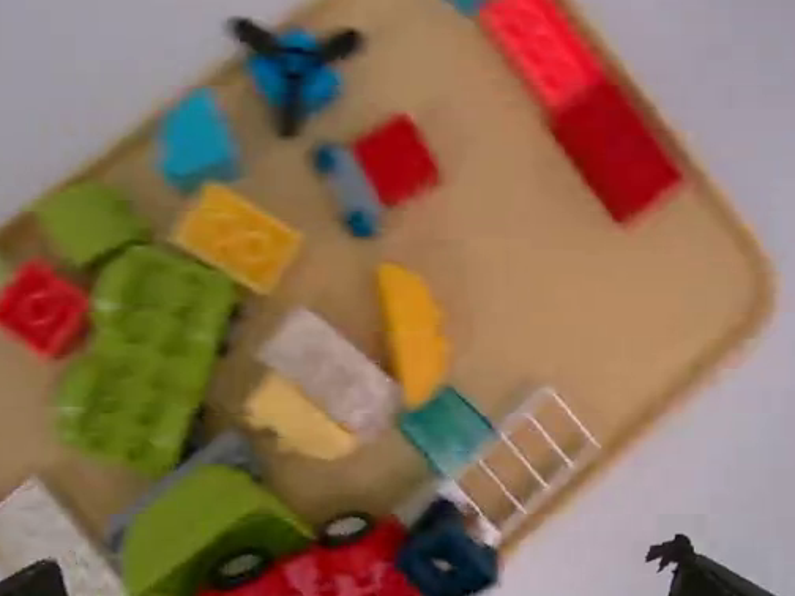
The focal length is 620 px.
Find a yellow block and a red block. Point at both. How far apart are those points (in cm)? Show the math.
Yellow block: at (224, 229), depth ~ 27.4 cm
Red block: at (43, 308), depth ~ 26.7 cm
Offset across the image ~ 8.6 cm
Depth offset = 27.4 - 26.7 = 0.7 cm
Total distance = sqrt(offset across the image**2 + depth offset**2) = sqrt(8.6**2 + 0.7**2) = 8.6 cm
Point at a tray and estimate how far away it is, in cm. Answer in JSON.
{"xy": [585, 306], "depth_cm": 31.4}
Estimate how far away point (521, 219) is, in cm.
31.2
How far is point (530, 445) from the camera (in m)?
0.296
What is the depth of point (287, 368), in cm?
28.5
